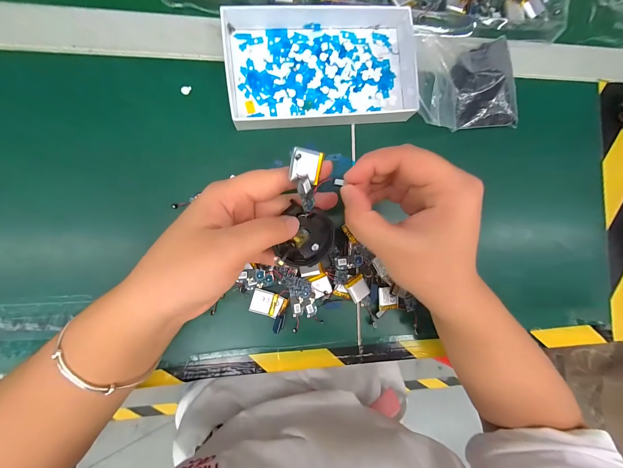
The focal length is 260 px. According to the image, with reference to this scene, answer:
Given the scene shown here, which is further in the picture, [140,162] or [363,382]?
[140,162]

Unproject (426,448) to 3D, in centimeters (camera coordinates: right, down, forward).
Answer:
(10.0, 18.5, 22.7)

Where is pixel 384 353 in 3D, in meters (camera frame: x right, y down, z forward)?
(0.074, 0.120, 0.266)

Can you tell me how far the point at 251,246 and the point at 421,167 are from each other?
0.358ft

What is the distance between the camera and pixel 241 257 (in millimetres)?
151

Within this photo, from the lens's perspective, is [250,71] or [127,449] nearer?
[250,71]

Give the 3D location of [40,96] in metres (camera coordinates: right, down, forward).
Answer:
(-0.475, -0.241, 0.460)

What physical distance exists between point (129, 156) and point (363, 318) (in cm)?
70.1

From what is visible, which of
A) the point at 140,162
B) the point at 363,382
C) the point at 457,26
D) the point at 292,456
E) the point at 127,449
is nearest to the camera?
the point at 292,456

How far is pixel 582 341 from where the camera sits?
29.4 centimetres

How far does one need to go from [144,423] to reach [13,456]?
1011 millimetres

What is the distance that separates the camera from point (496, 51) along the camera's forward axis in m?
0.267

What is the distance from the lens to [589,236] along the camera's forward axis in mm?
299

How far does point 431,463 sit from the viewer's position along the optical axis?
0.695 ft

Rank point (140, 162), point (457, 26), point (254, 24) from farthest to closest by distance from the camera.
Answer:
point (140, 162) → point (457, 26) → point (254, 24)

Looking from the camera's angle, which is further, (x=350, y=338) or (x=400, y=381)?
(x=400, y=381)

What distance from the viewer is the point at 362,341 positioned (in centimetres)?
26.5

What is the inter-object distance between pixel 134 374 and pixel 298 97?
26.5cm

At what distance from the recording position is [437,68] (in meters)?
0.248

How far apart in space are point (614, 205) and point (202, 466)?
0.492 m

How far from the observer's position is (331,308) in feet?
0.857

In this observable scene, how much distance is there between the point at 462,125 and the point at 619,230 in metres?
0.231

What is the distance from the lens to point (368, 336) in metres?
0.264
